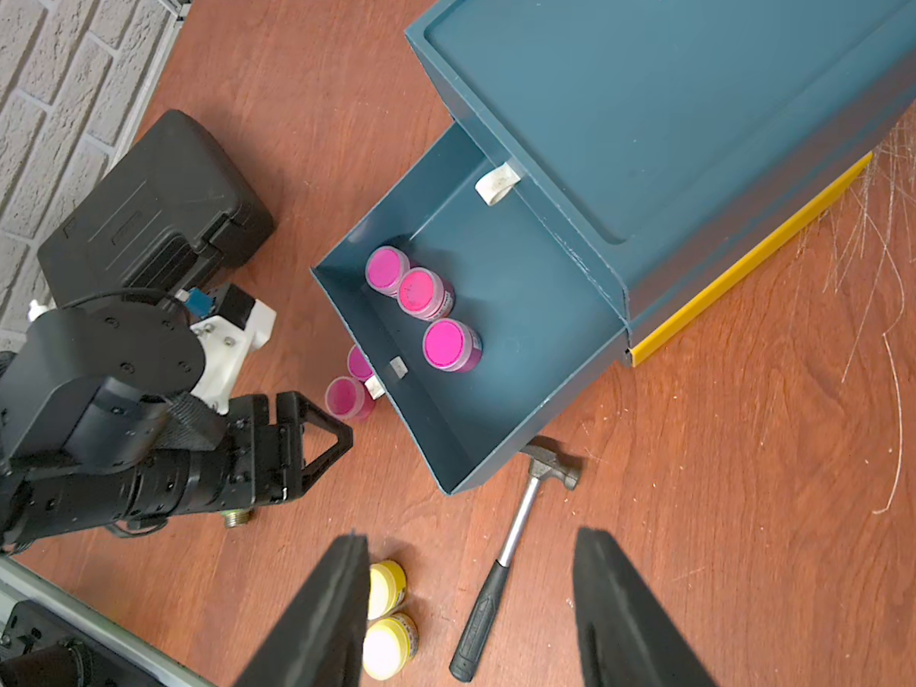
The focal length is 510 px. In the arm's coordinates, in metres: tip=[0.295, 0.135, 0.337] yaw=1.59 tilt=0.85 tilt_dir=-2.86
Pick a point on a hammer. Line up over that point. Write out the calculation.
Hammer: pixel (547, 466)
Going straight down, the gripper lands at: (597, 495)
Gap right in the picture ≈ -0.036 m
Gap up in the picture ≈ 0.019 m
Picture right, in the arm's axes = (cos(yaw), sin(yaw)) = (cos(1.59), sin(1.59)) = (-0.019, 1.000)
Picture up, in the arm's axes = (-sin(yaw), cos(yaw)) = (-1.000, -0.019)
Move = gap right × picture right + gap up × picture up = -0.036 × (-0.019, 1.000) + 0.019 × (-1.000, -0.019) = (-0.018, -0.036) m
Target = tip + move = (0.295, 0.135) + (-0.018, -0.036) = (0.277, 0.099) m
Distance to move = √((-0.018)² + (-0.036)²) = 0.040 m
Lined up to begin with (within 0.02 m)? 0.040 ≥ 0.02, so no
